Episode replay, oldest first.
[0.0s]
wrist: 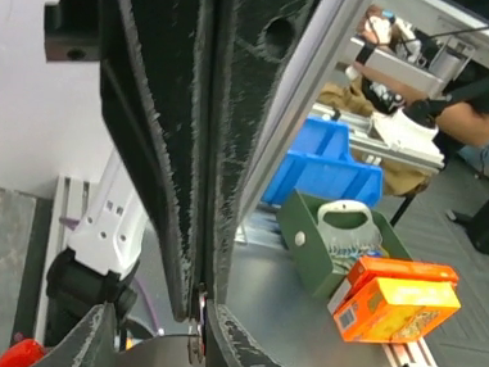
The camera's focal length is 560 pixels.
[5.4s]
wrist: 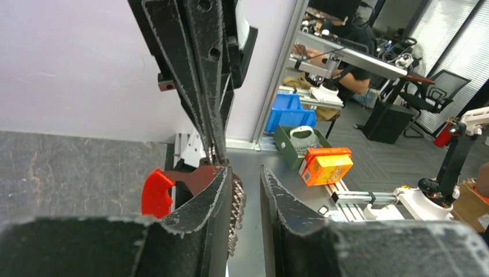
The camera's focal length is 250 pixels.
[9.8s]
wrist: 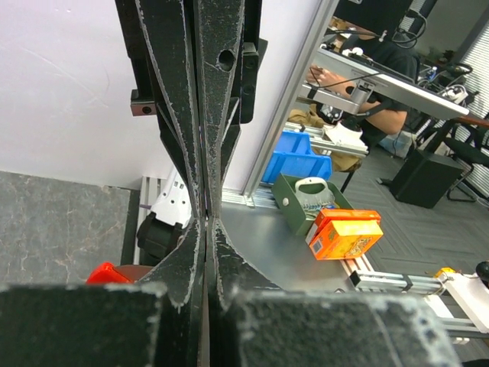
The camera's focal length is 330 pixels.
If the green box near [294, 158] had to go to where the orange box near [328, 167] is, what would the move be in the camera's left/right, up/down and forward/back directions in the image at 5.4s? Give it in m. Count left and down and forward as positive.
(-0.093, 0.023, -0.077)
